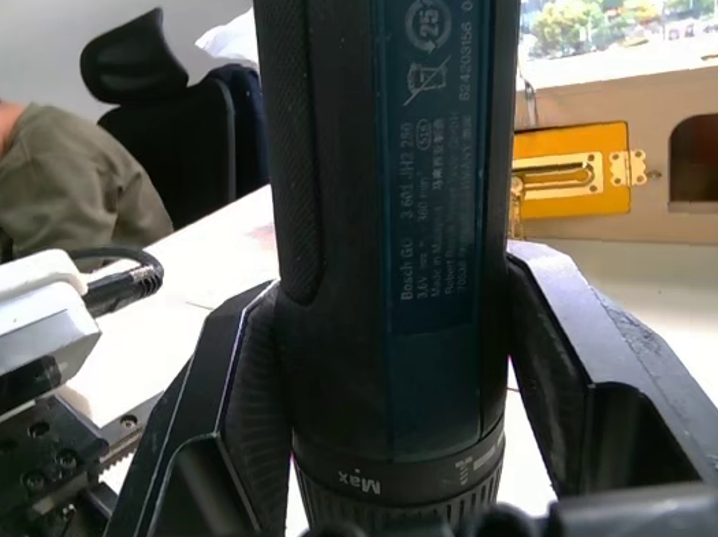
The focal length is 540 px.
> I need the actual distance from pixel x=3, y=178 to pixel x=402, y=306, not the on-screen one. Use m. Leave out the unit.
0.988
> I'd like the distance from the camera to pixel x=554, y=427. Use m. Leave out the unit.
0.067
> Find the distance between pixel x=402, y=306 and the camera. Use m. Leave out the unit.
0.072
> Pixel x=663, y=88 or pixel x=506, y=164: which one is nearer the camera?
pixel x=506, y=164
